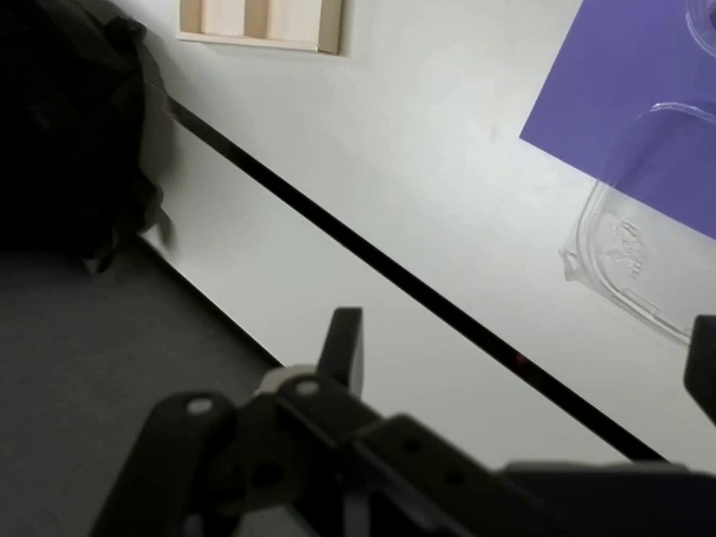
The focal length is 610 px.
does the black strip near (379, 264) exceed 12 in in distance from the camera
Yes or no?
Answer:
yes
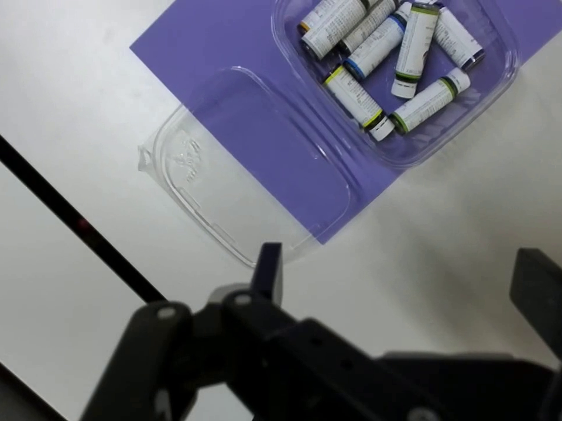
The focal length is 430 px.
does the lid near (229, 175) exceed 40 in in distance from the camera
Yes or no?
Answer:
no
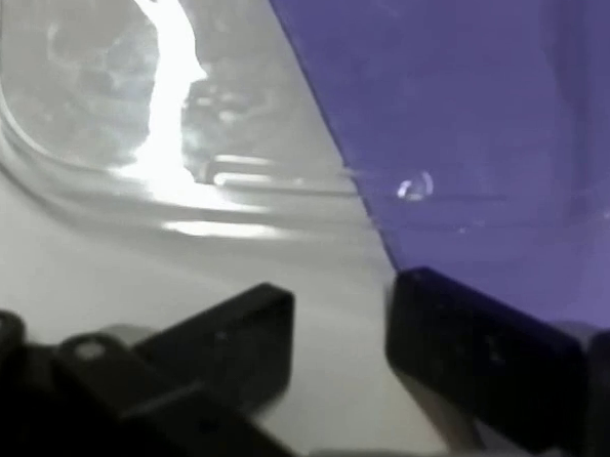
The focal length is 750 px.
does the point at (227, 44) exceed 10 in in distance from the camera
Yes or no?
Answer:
no
